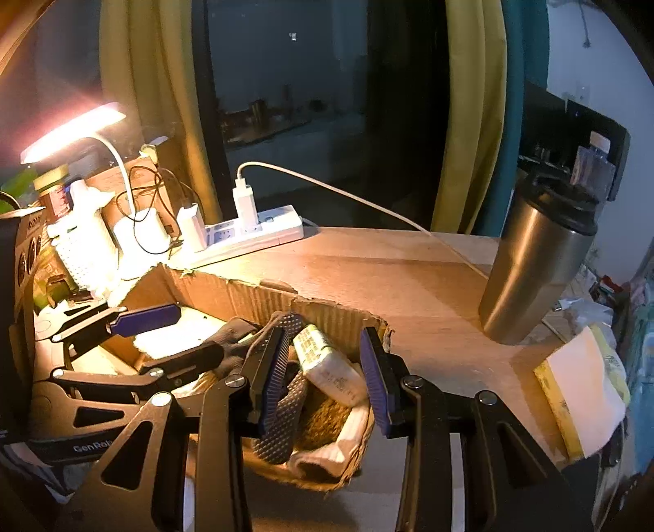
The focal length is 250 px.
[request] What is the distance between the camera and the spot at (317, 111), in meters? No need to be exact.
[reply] It's 0.66 m away.
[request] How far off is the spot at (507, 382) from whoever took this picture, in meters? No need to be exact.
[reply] It's roughly 0.18 m from the lens.
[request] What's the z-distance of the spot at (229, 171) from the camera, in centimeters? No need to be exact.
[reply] It's about 68 cm away.
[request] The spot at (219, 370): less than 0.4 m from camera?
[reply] yes
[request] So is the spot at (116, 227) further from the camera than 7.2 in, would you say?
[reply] yes
